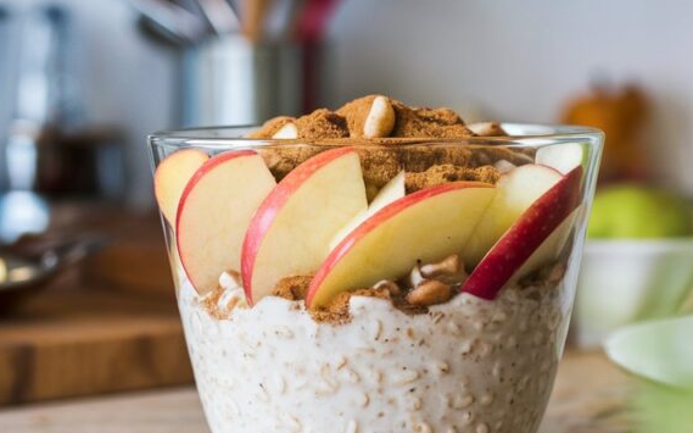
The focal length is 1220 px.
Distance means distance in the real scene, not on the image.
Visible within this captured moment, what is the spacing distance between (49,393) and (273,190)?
0.37 m

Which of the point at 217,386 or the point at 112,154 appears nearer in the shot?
the point at 217,386

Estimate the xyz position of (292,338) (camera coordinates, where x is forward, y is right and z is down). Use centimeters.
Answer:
(46, -2, 5)

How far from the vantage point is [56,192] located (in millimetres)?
1565

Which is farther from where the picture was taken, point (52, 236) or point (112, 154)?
point (112, 154)

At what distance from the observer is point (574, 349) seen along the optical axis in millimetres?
831

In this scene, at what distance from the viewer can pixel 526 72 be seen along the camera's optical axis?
78.1 inches

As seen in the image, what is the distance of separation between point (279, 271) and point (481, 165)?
0.09 meters

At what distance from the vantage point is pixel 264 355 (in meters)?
0.47

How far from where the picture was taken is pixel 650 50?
2060 mm

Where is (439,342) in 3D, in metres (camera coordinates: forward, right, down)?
(0.46, 0.03, 0.05)

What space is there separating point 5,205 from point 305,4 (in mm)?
510

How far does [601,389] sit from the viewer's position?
2.30ft

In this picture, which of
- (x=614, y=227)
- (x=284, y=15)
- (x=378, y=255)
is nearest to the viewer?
(x=378, y=255)

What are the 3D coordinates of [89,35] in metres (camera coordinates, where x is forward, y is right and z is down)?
(1.72, -0.36, -0.25)

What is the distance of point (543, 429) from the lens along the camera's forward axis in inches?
23.6

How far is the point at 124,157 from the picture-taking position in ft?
5.67

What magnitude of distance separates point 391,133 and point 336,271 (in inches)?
2.8

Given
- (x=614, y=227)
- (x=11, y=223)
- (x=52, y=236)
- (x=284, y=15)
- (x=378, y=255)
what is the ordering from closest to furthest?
(x=378, y=255)
(x=614, y=227)
(x=52, y=236)
(x=11, y=223)
(x=284, y=15)

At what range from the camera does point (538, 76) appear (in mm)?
1990

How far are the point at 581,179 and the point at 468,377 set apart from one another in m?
0.09

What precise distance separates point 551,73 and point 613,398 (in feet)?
4.52
